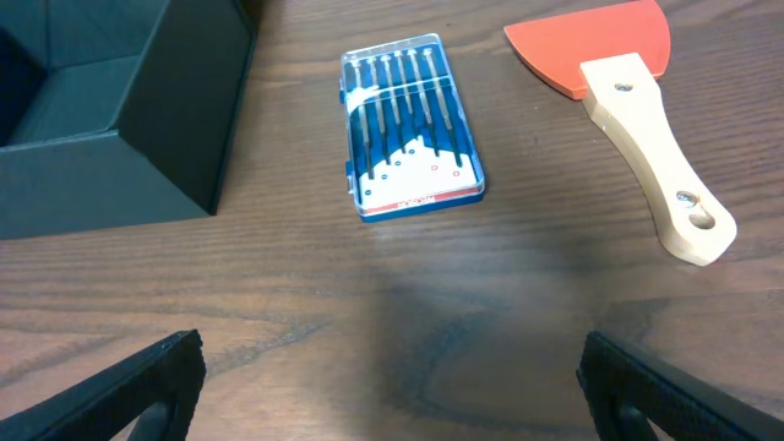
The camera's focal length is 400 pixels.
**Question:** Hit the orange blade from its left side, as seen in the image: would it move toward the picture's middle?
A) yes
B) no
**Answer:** B) no

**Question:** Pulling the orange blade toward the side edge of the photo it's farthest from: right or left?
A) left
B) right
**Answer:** A) left

